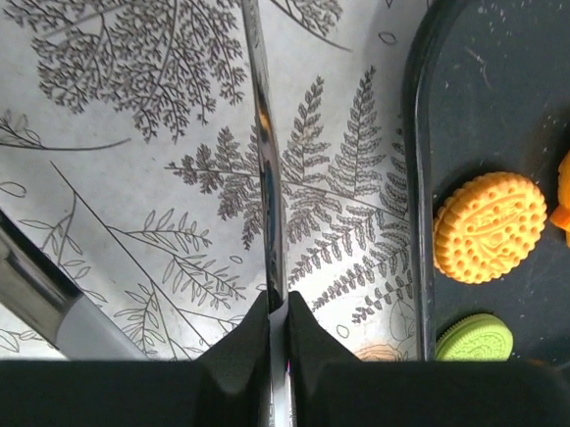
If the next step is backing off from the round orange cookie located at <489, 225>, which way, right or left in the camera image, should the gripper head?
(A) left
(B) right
(A)
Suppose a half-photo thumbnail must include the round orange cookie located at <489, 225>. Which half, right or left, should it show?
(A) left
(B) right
(B)
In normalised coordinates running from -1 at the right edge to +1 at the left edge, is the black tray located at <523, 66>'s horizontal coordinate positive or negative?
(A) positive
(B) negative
(B)
